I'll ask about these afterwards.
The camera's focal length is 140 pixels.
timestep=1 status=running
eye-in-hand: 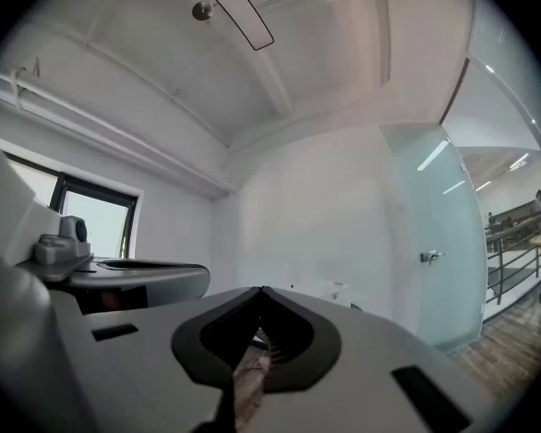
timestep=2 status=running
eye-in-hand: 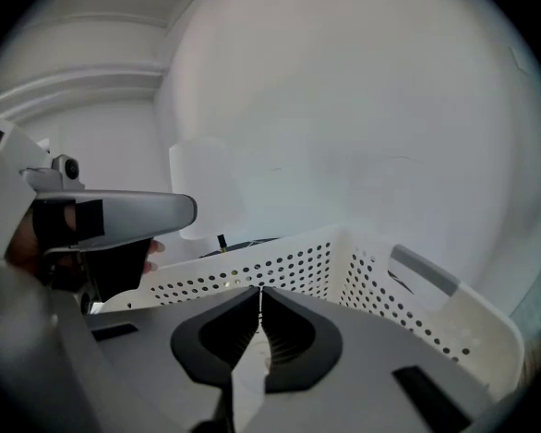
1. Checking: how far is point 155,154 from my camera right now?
1.11 m
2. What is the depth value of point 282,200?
0.58 m
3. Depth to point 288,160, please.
0.50 m
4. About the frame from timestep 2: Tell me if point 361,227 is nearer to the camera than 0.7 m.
Yep
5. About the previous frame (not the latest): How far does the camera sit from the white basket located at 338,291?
0.71 m
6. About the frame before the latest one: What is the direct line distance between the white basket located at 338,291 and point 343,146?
1.47 m
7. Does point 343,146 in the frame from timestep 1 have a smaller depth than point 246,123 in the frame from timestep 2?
Nope
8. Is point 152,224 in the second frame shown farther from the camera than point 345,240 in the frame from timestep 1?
Nope
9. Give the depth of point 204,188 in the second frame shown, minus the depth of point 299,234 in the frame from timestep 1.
-1.21 m
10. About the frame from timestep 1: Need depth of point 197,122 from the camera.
2.01 m
